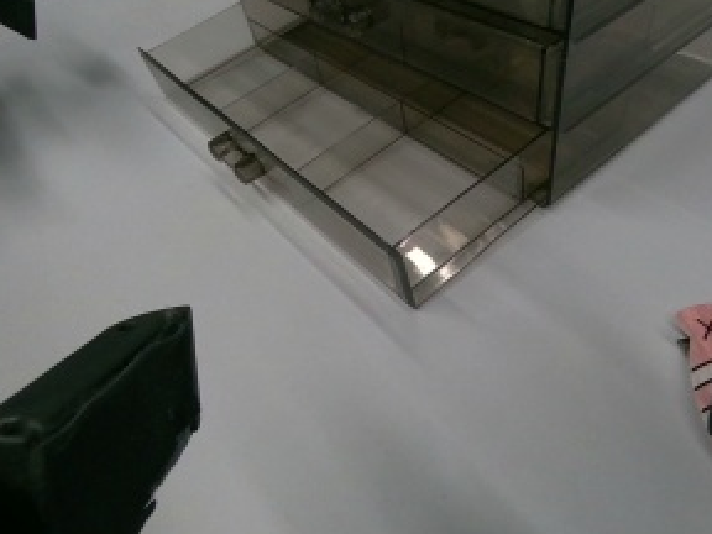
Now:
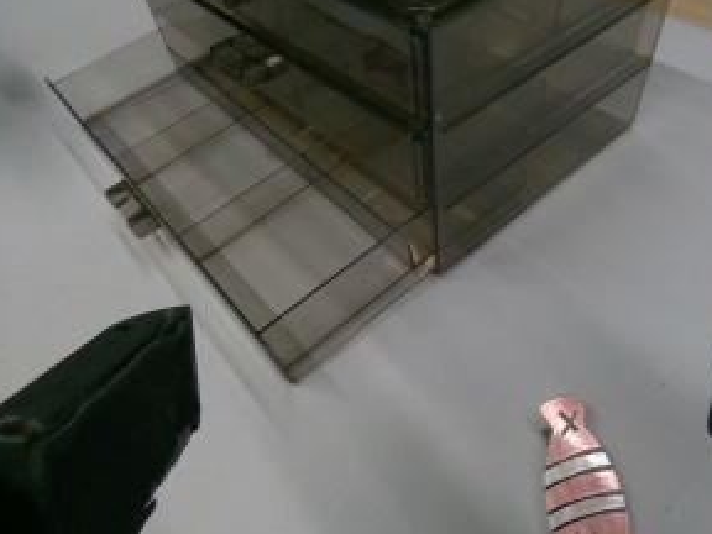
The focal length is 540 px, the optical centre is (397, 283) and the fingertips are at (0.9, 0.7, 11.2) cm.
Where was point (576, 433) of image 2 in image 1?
out of view
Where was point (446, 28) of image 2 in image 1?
out of view
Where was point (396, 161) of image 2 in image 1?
[516, 86]
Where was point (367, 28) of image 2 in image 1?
out of view
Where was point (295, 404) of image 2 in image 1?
[419, 326]
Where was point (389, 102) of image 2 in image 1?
[517, 19]
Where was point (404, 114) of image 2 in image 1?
[534, 29]
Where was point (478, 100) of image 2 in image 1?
[610, 10]
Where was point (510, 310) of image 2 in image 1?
[625, 236]
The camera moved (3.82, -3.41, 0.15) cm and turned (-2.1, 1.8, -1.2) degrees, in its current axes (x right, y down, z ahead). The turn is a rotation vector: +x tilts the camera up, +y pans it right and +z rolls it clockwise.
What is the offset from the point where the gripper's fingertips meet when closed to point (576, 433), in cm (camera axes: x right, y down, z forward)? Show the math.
Same point in image 1: out of view, so can't triangulate
Depth by eye ≈ 17.0 cm
Right of the camera = (x - centre x) * depth / focal length = (576 - 397) * 17.0 / 540 = 5.6 cm
Down from the camera = (y - centre y) * depth / focal length = (433 - 283) * 17.0 / 540 = 4.7 cm
From the fingertips = (right, down, depth) - fingertips = (5.6, 4.7, 17.0) - (0.9, 0.7, 11.2) = (4.7, 4.0, 5.8) cm
Between the fingers? no
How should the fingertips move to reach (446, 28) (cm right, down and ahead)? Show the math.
Same point in image 1: out of view, so can't triangulate
Depth by eye ≈ 14.0 cm
Right of the camera = (x - centre x) * depth / focal length = (446 - 397) * 14.0 / 540 = 1.3 cm
Down from the camera = (y - centre y) * depth / focal length = (28 - 283) * 14.0 / 540 = -6.6 cm
From the fingertips = (right, down, depth) - fingertips = (1.3, -6.6, 14.0) - (0.9, 0.7, 11.2) = (0.4, -7.3, 2.8) cm
Between the fingers? no
